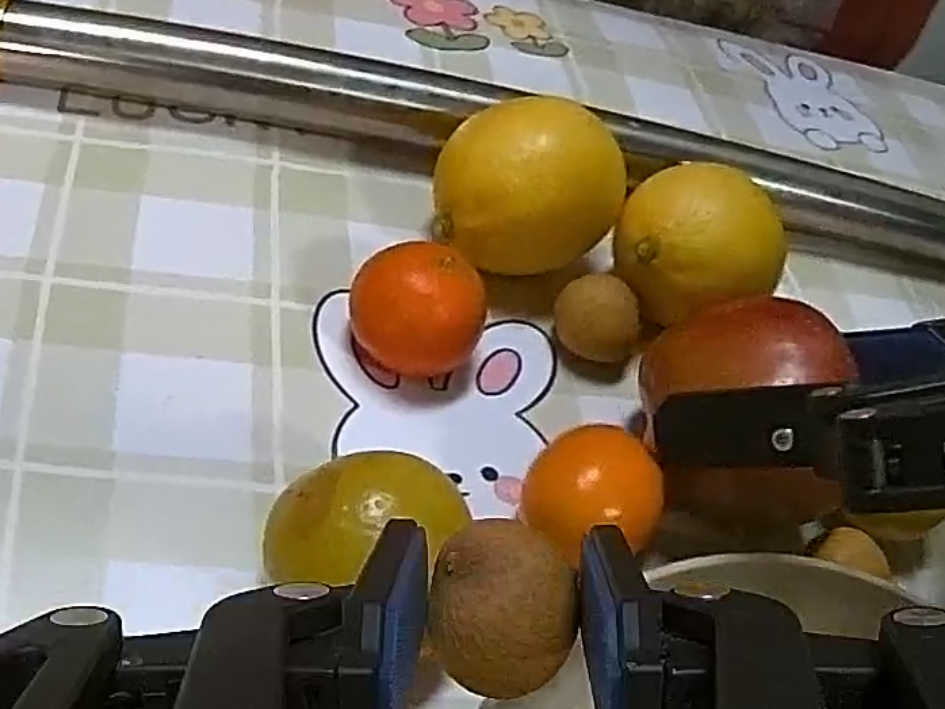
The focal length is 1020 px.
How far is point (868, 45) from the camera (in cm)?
79.5
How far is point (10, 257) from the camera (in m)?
0.26
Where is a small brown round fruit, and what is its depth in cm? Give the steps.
Location: (595, 315)
Endpoints: (597, 273), (597, 361)
Size in the image = 361 - 273 = 88 px
Physical size: about 2.6 cm
Depth = focal length * physical size / size in the image = 1020 * 2.6 / 88 = 30.1 cm
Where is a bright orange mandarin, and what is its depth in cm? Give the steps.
Location: (595, 475)
Endpoints: (546, 449), (648, 539)
Size in the image = sqrt((648 - 546)^2 + (539 - 449)^2) = 136 px
Physical size: about 3.4 cm
Depth = focal length * physical size / size in the image = 1020 * 3.4 / 136 = 25.5 cm
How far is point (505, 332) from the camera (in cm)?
31.0
